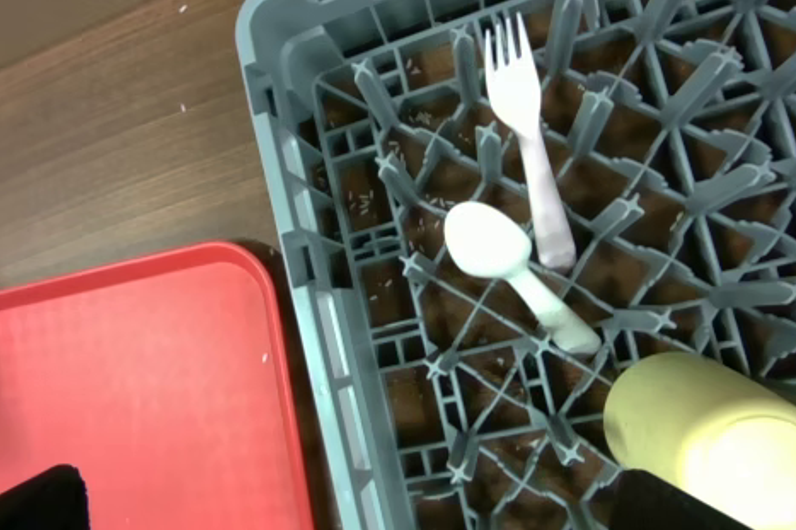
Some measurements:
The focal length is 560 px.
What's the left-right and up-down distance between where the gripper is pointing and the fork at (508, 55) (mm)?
76 mm to the right, then 65 mm up
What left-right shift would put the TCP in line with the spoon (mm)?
60 mm to the right
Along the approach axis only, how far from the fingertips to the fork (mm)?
Around 218 mm
